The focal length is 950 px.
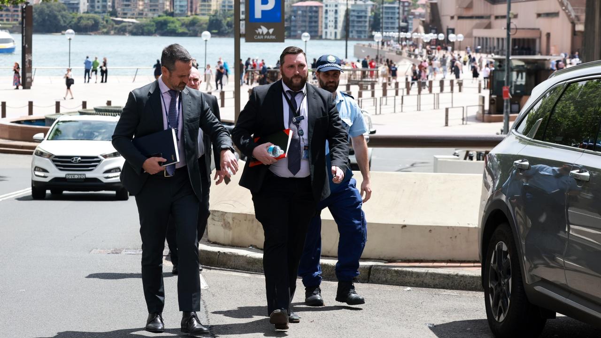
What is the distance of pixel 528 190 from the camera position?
5375mm

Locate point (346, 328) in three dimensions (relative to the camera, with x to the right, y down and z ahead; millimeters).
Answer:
(303, 1044, 6191)

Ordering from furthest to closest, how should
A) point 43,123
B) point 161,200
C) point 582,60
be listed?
1. point 43,123
2. point 582,60
3. point 161,200

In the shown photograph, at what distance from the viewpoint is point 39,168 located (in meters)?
15.8

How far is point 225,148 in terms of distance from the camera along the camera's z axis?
19.5ft

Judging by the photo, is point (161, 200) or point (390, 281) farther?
point (390, 281)

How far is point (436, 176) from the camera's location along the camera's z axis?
8477mm

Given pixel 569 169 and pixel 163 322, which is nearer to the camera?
pixel 569 169

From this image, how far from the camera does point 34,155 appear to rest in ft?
52.6

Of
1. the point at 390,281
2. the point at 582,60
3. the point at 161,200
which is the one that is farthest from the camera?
the point at 582,60

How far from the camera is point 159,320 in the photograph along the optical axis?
6.01 metres

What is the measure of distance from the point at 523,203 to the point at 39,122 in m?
26.8

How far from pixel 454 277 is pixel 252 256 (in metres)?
1.84

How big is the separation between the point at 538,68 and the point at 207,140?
35609 millimetres

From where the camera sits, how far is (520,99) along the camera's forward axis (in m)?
40.2

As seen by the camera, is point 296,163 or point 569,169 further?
point 296,163

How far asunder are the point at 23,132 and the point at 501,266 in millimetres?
23080

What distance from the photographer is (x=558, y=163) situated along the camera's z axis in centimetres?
511

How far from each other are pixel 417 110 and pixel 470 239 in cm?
3786

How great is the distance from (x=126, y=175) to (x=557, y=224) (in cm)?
267

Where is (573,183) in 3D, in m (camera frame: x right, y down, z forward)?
(1.40, 0.07, 4.85)

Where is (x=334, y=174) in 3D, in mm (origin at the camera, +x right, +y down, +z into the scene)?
(210, 37, 5926)

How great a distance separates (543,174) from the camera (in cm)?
524
